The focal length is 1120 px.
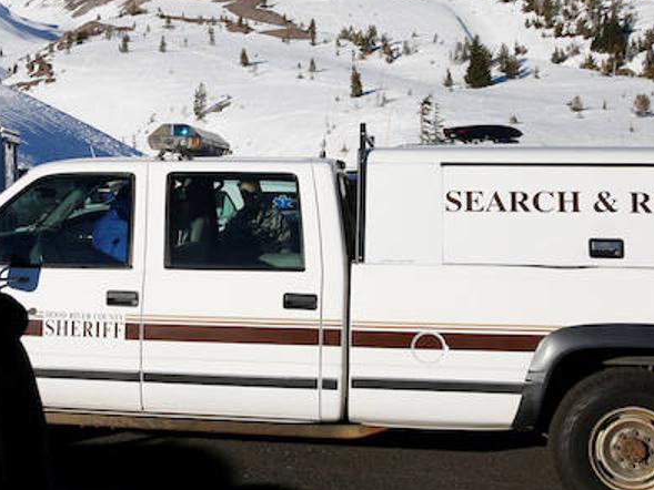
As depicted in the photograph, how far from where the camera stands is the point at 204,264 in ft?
20.9

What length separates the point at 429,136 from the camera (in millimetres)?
10289

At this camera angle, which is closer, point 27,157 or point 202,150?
point 202,150

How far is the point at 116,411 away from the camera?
20.9 ft

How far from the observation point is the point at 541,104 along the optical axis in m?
34.4

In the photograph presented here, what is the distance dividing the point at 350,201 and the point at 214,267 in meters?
0.96

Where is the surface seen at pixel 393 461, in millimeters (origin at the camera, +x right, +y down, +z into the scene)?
(401, 1342, 7180)

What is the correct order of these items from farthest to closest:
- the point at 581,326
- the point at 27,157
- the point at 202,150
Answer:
the point at 27,157, the point at 202,150, the point at 581,326

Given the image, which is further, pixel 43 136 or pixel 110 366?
pixel 43 136

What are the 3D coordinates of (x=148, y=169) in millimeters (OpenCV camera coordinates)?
(-1046, -444, 6508)

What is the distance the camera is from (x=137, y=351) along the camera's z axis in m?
6.31

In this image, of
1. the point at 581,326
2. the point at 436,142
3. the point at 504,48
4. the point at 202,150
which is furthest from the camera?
the point at 504,48

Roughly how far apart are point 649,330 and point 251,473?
2.40 meters

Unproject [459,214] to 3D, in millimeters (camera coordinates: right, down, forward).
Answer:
(719, -172, 6310)

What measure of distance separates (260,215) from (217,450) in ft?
5.66

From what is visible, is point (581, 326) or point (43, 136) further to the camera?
point (43, 136)

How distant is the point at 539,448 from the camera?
7707 mm

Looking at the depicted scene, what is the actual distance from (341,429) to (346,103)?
29.3 m

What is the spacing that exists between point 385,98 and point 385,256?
95.8ft

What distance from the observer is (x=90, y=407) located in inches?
251

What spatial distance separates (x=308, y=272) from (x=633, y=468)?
6.50ft

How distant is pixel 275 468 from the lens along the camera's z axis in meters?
6.92

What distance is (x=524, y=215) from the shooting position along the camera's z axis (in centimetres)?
630
